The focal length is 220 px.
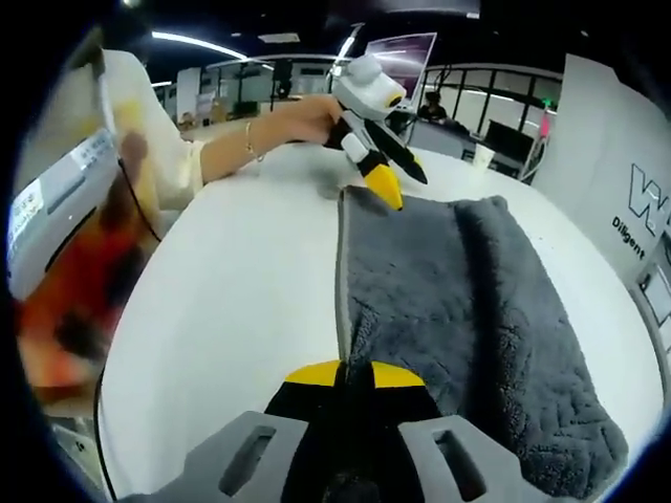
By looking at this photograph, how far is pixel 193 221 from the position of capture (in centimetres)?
21.2

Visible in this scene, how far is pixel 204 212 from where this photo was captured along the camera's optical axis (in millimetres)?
227

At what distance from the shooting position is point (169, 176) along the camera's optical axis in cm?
23.2

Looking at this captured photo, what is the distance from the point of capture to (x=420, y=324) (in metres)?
0.142

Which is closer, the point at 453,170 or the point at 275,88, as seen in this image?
the point at 453,170

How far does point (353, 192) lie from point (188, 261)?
0.202 meters

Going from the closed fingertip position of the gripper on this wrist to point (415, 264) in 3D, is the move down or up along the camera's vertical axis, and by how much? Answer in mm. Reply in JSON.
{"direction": "up", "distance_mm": 53}

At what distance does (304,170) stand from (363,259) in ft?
0.789

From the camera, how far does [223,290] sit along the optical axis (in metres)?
0.153

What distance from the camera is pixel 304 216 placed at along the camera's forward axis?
0.791ft

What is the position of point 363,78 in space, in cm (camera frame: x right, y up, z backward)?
(1.7, 20.3, -18.3)

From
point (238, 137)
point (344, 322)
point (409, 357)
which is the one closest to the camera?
point (409, 357)

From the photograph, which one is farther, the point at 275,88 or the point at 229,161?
the point at 275,88

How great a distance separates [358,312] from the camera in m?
0.145

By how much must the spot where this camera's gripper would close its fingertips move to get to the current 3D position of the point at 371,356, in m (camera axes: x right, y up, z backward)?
(0.003, 0.000, 0.007)

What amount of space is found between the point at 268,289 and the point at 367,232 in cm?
10.6

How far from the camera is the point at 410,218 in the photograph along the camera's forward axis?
9.46 inches

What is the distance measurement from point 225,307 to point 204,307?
0.018 m

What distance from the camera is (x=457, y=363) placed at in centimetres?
11.8

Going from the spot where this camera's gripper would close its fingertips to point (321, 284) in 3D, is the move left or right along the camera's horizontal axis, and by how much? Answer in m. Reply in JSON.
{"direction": "left", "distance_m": 0.032}

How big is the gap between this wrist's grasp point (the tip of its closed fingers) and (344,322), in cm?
2.6

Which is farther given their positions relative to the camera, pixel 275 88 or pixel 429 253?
pixel 275 88

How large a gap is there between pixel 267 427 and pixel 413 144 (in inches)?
115.23

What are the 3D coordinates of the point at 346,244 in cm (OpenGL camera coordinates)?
(-0.1, 1.5, -19.7)

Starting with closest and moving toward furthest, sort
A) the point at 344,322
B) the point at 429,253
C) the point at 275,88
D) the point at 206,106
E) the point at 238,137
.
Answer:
the point at 344,322 → the point at 429,253 → the point at 238,137 → the point at 275,88 → the point at 206,106

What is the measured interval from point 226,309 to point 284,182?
0.220 meters

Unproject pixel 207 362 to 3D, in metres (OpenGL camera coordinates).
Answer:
(-0.089, -0.064, -0.110)
